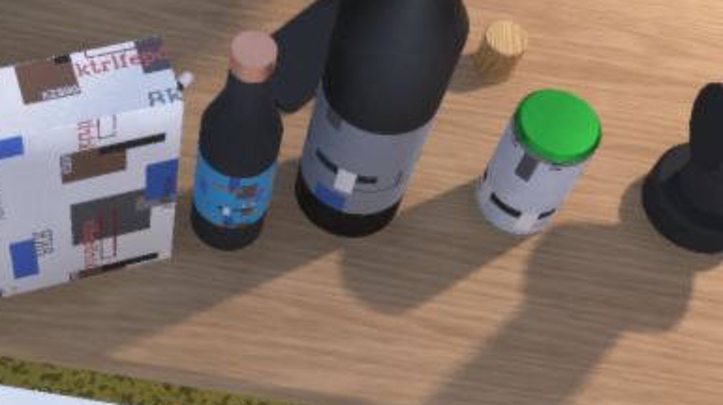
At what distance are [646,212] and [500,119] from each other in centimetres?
14.3

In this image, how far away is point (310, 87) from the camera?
41.37 inches

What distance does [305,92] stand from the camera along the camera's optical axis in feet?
3.434

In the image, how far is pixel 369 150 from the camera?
879 millimetres

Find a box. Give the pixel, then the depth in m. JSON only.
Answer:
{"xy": [62, 165], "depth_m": 0.780}

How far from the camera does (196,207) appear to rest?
93.8 cm

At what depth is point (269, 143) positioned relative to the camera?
0.850m

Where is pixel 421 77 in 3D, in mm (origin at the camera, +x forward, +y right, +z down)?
(804, 39, -82)

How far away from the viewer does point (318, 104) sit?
2.917 ft

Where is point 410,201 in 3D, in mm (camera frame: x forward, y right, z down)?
(1020, 40, -1)

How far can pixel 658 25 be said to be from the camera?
1.160 metres

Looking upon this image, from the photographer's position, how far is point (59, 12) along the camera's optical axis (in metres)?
1.056

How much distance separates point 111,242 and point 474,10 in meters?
0.428

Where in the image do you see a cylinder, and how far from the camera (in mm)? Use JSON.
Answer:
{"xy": [500, 51], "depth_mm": 1059}

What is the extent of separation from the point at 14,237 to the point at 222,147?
162 mm
